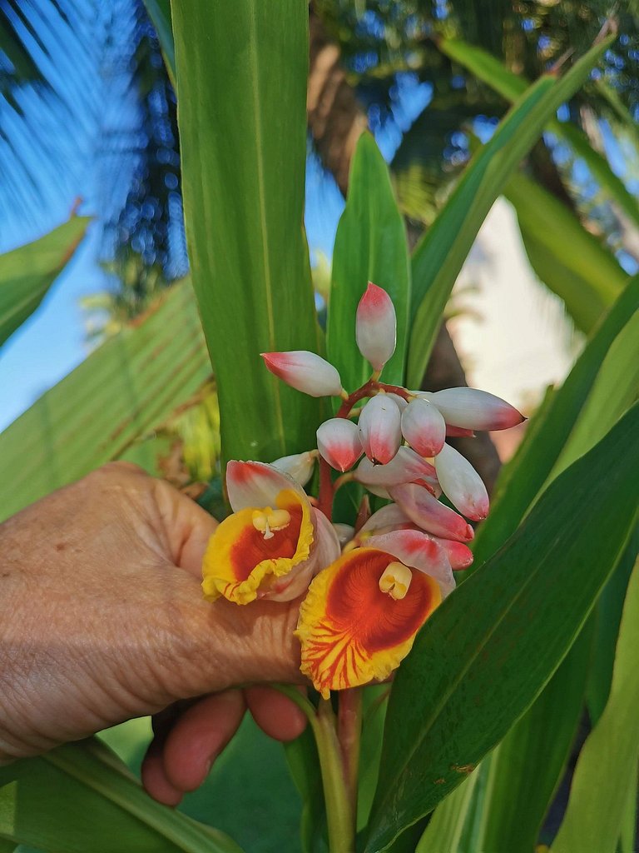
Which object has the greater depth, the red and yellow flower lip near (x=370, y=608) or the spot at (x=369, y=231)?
From the camera's viewpoint, the farther of the red and yellow flower lip near (x=370, y=608) and the spot at (x=369, y=231) is the spot at (x=369, y=231).

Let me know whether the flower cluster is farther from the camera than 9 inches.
yes

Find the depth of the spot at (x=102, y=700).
The camera is separated from the spot at (x=102, y=700) by 15.7 inches.

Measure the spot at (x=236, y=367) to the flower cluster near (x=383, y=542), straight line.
Between the spot at (x=236, y=367) and the flower cluster near (x=383, y=542), the distance is 4.1 inches.

